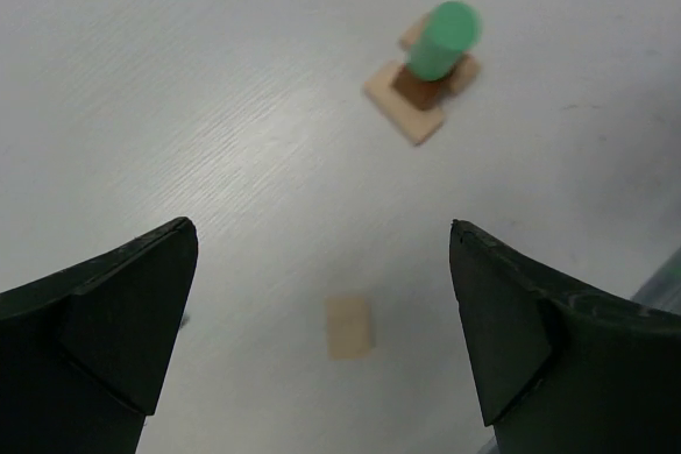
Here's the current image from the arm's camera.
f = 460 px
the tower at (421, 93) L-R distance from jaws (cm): right 6.5
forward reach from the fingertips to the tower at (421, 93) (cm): 17.3
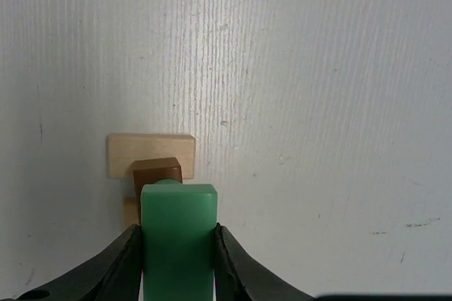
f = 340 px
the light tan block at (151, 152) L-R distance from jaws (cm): left 2.3
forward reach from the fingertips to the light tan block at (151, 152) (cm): 8.9
